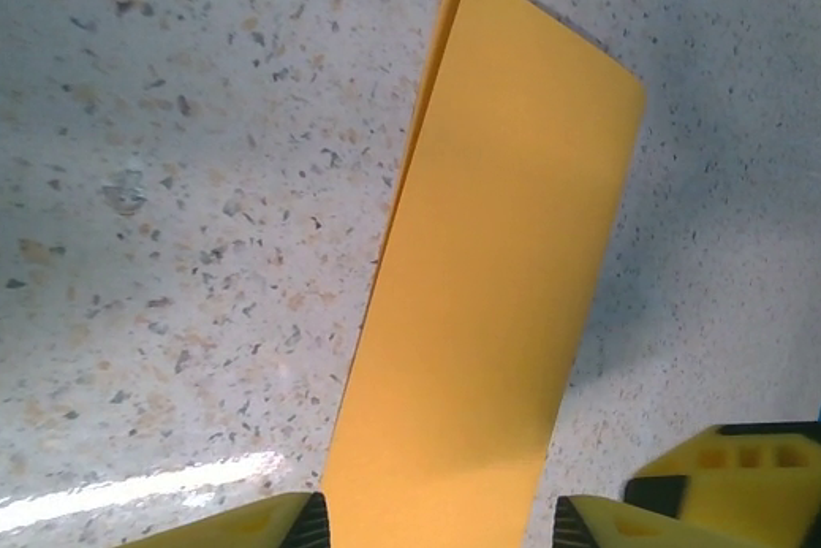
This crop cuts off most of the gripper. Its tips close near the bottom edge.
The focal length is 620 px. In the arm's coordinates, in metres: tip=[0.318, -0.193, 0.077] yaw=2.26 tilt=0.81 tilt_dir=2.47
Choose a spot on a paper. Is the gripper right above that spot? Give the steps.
Paper: at (495, 266)
Spot straight below the gripper: (227, 382)
Offset right in the image ≈ 0.091 m
Offset up in the image ≈ 0.009 m
Image right, in the arm's axes = (cos(yaw), sin(yaw)) = (cos(2.26), sin(2.26)) = (-0.636, 0.772)
Image up, in the arm's axes = (-sin(yaw), cos(yaw)) = (-0.772, -0.636)
Move = offset right * image right + offset up * image up = 0.091 * (-0.636, 0.772) + 0.009 * (-0.772, -0.636) = (-0.065, 0.065) m
Goal = tip + move = (0.318, -0.193) + (-0.065, 0.065) = (0.253, -0.128) m
Length of the move = sqrt((-0.065)^2 + 0.065^2) = 0.092 m
Lined up (within 0.02 m)? 0.092 >= 0.02, so no
